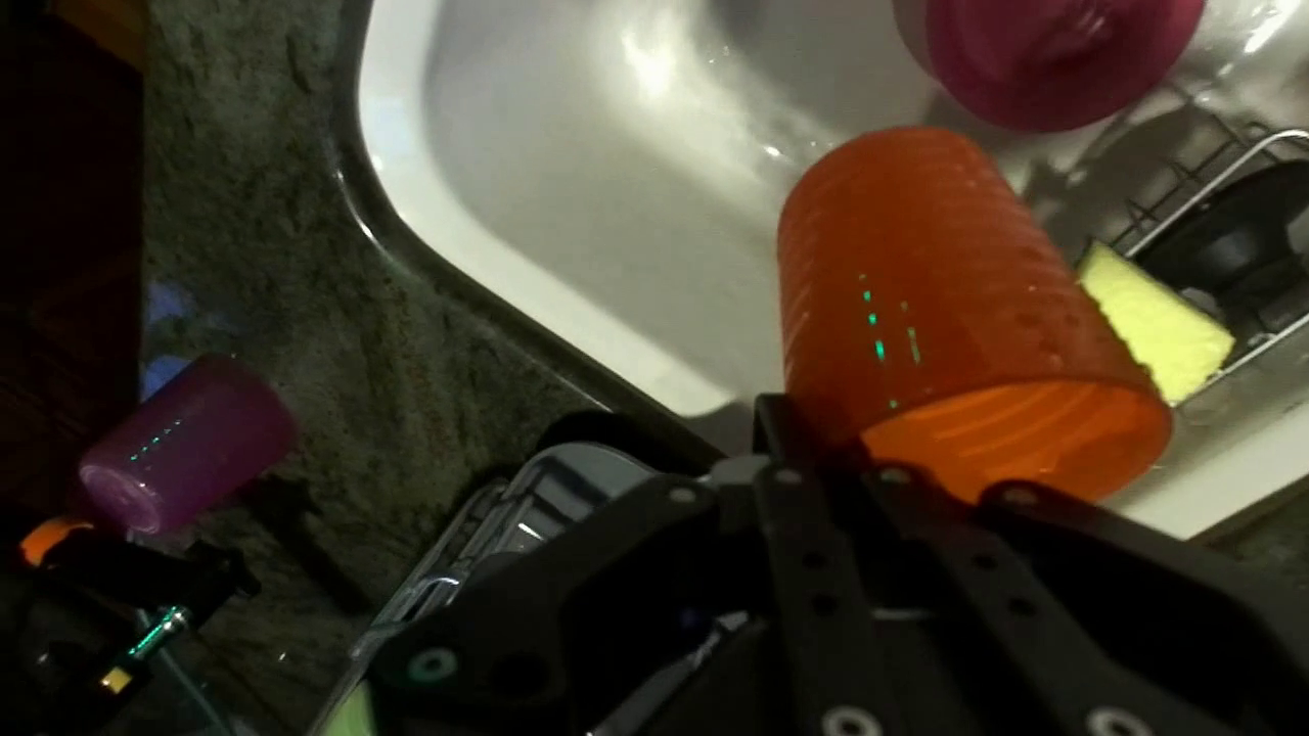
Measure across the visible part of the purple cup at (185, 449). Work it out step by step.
Actual span ≈ 6.5 cm
Edges: (146, 401), (223, 496)
Apparent span = √((223 − 146)² + (496 − 401)²) = 122 px
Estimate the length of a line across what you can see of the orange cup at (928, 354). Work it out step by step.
Actual span ≈ 6.2 cm
Edges: (819, 433), (1061, 258)
Apparent span = √((1061 − 819)² + (433 − 258)²) = 299 px
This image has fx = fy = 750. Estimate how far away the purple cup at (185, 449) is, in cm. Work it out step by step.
Distance = focal length × actual span ÷ apparent span = 750 × 6.5 ÷ 122 = 40.0 cm
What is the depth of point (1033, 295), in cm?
13.9
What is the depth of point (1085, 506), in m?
0.119
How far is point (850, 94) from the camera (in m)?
0.445
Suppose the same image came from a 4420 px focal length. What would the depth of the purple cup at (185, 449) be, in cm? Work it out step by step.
Distance = focal length × actual span ÷ apparent span = 4420 × 6.5 ÷ 122 = 235.5 cm
